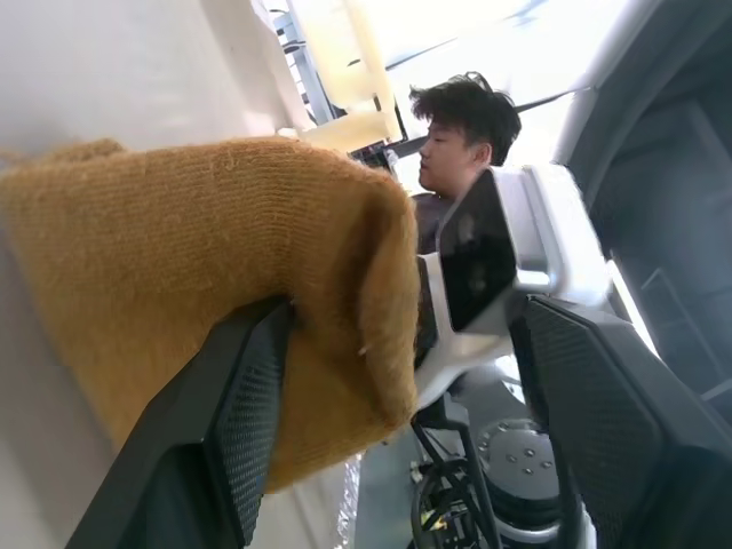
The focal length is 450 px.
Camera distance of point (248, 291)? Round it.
9 cm
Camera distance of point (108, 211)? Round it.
8 cm
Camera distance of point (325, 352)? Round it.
10 cm
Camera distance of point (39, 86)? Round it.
11 cm
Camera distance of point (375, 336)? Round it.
9 cm
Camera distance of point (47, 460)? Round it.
8 cm
